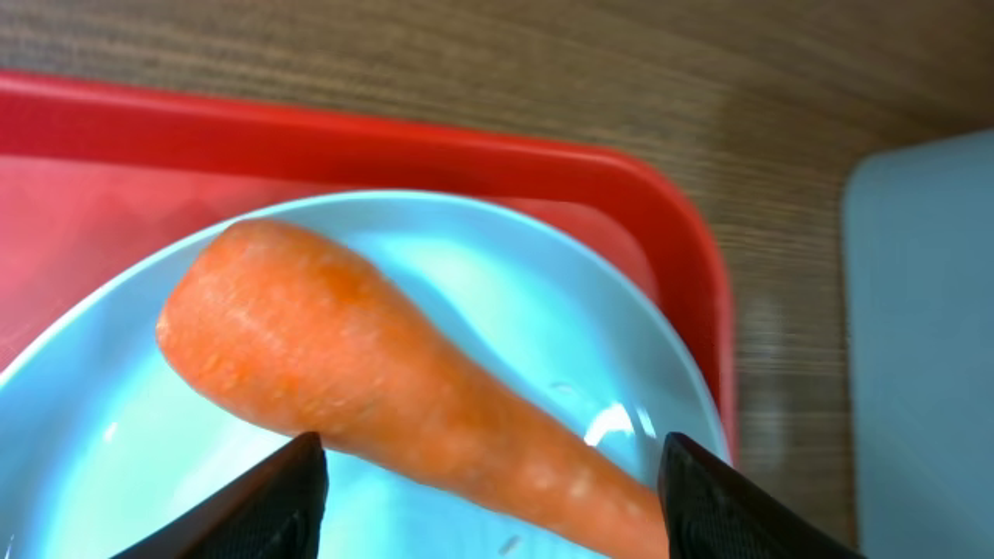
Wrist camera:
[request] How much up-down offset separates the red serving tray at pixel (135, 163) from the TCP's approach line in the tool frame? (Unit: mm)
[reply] up 46 mm
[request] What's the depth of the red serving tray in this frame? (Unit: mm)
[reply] roughly 116 mm
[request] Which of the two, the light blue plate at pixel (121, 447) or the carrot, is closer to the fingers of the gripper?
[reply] the carrot
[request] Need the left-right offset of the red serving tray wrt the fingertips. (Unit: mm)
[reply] left 83 mm
